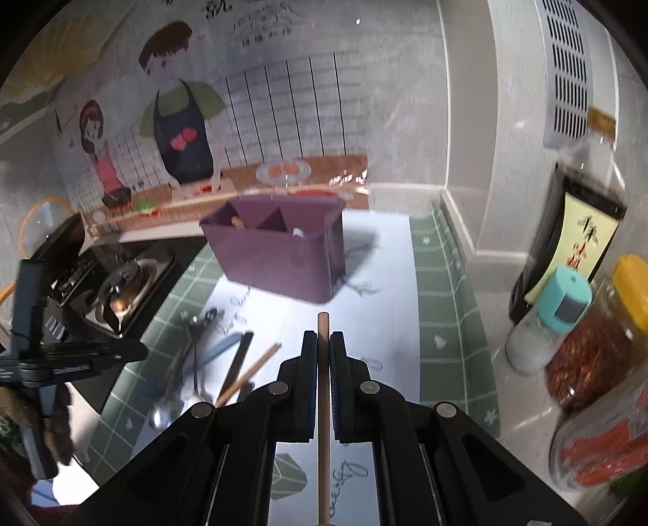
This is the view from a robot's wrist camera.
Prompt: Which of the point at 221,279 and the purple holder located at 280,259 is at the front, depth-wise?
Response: The purple holder located at 280,259.

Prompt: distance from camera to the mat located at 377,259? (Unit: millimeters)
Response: 366 mm.

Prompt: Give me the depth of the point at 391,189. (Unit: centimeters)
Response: 42.8 cm.

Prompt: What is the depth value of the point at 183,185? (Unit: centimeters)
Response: 52.0 cm.

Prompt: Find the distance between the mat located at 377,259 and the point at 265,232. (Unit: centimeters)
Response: 17.8 cm.

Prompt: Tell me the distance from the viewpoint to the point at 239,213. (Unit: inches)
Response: 14.4 in.

